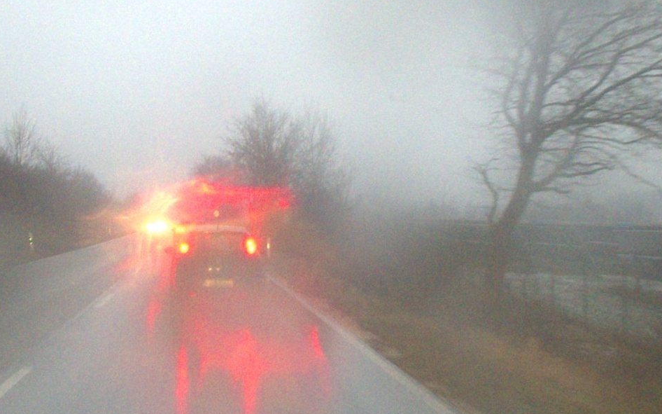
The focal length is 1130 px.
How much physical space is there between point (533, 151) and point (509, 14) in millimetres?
4480

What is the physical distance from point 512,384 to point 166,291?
8.86 m

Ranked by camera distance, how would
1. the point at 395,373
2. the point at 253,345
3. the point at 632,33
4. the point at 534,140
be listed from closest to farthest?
1. the point at 395,373
2. the point at 632,33
3. the point at 253,345
4. the point at 534,140

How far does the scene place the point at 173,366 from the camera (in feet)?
60.1

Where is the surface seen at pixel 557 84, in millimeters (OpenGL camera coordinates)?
(5531, 2863, -28370)

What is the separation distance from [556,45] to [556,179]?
14.6ft

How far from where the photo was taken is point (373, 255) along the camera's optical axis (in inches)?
1434

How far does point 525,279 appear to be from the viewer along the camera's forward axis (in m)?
26.8

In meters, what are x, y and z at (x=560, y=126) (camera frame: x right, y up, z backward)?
(5.17, 1.73, -26.16)

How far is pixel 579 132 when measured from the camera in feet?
97.1

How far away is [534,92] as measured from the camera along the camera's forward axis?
28359mm

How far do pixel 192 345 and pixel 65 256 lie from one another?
2751 cm

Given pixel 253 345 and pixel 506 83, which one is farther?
pixel 506 83

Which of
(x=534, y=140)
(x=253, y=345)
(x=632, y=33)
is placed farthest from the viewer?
(x=534, y=140)

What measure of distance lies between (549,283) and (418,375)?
604 inches

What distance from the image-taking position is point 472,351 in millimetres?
13229

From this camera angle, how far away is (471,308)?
28.3m

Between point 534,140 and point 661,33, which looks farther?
point 534,140

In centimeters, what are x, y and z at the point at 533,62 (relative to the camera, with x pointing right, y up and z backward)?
(450, 306, -2578)

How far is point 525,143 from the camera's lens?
27.4 metres

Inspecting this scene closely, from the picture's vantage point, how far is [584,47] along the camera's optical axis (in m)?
23.5

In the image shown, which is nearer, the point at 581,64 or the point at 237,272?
the point at 237,272

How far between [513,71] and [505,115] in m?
1.10
